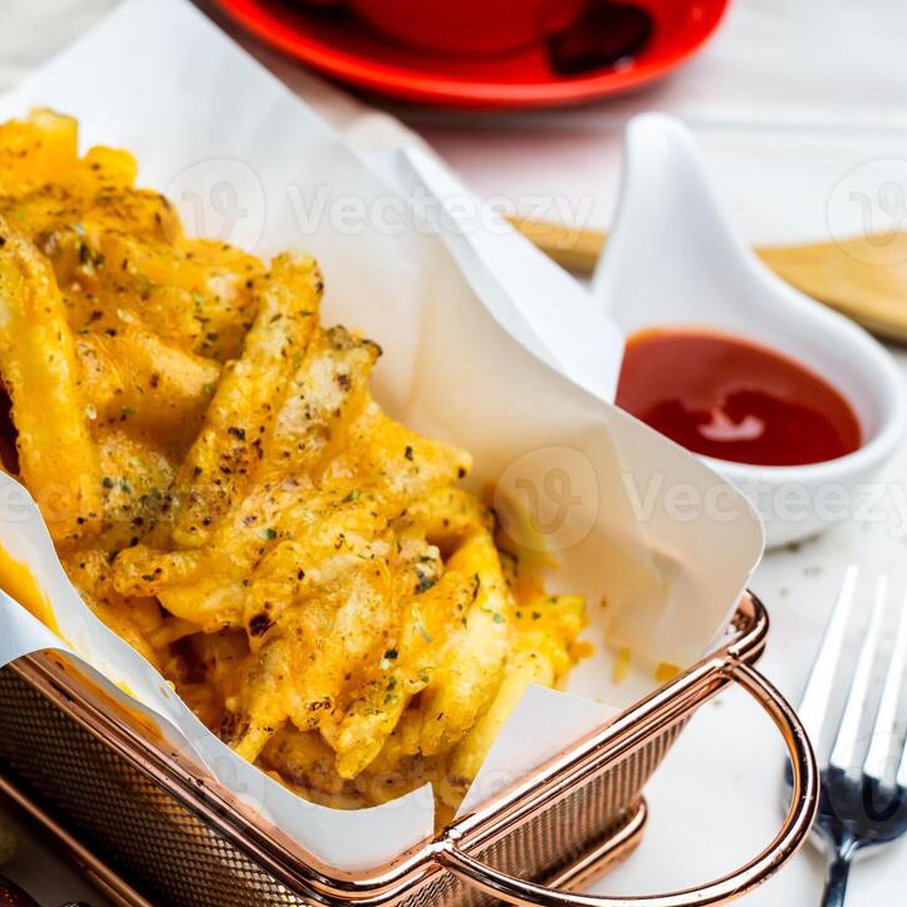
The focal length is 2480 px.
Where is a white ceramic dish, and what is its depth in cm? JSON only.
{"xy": [748, 304], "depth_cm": 48.4}
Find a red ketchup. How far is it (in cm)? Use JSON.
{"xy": [734, 400], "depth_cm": 46.8}
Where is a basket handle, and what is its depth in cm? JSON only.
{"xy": [700, 892], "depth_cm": 35.1}
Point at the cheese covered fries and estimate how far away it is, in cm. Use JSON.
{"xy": [177, 441], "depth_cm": 40.6}
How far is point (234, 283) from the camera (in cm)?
42.0
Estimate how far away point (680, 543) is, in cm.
39.9
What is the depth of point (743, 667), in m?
0.376
